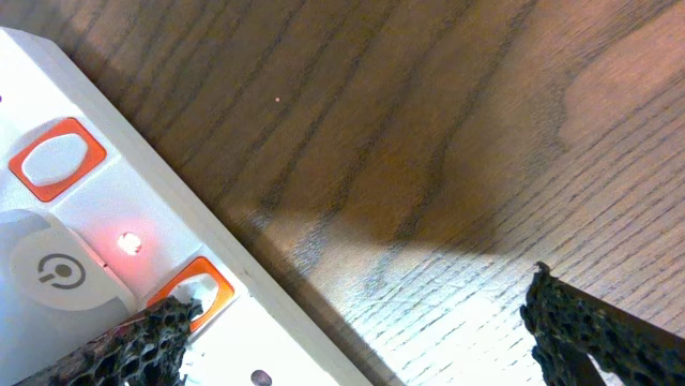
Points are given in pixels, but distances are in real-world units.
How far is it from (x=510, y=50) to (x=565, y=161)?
0.122 ft

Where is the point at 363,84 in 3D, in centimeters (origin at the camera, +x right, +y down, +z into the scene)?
(0.7, -3.3, 10.7)

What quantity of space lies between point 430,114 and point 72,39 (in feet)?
0.391

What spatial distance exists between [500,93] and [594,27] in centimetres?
3.0

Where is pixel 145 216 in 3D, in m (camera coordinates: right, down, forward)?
(-0.056, 0.007, 0.099)

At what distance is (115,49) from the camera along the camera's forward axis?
112 millimetres

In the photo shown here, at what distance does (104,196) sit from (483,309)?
0.399 feet

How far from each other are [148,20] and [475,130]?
4.28 inches

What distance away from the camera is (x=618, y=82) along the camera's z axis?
9.9cm

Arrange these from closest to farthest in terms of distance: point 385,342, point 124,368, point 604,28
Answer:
point 124,368, point 604,28, point 385,342

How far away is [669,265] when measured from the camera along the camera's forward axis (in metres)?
0.106

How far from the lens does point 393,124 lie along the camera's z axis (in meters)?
0.108

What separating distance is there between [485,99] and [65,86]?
12.4 cm

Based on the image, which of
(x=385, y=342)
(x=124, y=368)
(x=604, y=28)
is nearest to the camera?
(x=124, y=368)

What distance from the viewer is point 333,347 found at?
11.8 cm

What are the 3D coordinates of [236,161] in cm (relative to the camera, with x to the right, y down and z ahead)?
(-3.4, -1.0, 11.5)

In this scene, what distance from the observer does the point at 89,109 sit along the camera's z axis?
10.2 centimetres

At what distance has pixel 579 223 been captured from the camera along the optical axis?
0.351ft

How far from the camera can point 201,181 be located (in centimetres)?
11.7

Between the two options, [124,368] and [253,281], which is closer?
[124,368]

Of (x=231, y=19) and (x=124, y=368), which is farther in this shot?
(x=231, y=19)

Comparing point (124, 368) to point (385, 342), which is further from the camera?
point (385, 342)

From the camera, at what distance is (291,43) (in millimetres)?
107
